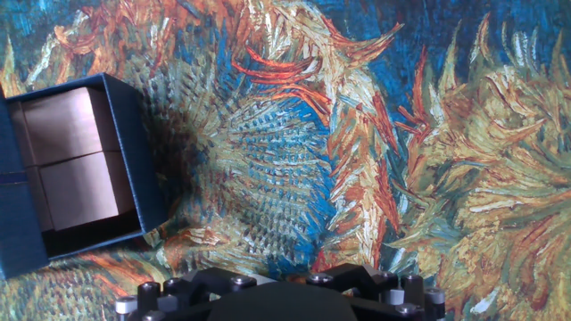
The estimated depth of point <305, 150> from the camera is 42.0 cm.
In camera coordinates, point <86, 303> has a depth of 41.7 cm.
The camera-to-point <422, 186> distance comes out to 42.4 cm.
